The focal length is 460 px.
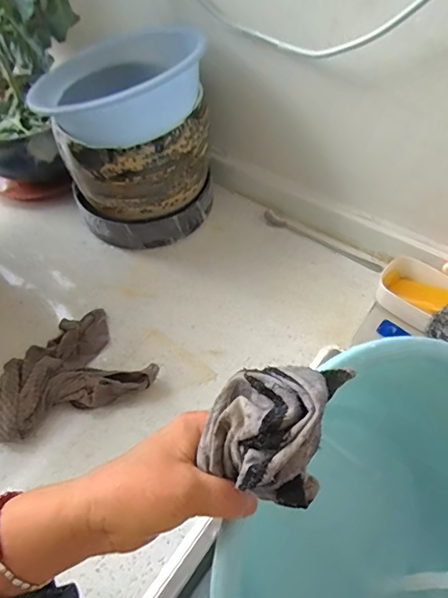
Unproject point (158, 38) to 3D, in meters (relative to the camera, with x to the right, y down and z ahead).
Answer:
(-0.094, -0.373, 0.657)

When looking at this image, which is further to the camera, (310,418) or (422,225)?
(422,225)

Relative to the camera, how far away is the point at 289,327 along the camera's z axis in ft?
1.992

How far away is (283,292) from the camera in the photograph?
2.114 feet

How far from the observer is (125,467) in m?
0.272

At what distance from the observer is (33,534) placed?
10.47 inches

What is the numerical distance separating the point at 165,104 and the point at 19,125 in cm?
25.9

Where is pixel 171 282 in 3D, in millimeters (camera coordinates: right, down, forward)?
(-75, -23, 655)

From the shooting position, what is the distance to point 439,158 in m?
0.552

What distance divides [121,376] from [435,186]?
1.491 ft

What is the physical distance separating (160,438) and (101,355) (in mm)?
334

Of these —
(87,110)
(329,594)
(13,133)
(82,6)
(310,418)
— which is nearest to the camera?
(310,418)

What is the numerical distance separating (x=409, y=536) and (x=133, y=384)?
33.1 cm

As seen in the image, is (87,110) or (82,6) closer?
(87,110)

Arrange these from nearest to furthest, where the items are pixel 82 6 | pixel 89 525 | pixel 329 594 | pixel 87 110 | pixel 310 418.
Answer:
pixel 310 418, pixel 89 525, pixel 329 594, pixel 87 110, pixel 82 6

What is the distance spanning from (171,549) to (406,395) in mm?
276

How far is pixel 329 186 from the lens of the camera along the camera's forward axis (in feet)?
2.215

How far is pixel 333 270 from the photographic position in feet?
2.192

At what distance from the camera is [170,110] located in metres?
0.594

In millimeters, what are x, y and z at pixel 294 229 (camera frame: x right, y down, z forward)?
(112, -109, 719)

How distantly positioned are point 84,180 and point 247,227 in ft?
0.822

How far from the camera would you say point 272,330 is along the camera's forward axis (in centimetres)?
60.6

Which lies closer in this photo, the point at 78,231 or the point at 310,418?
the point at 310,418
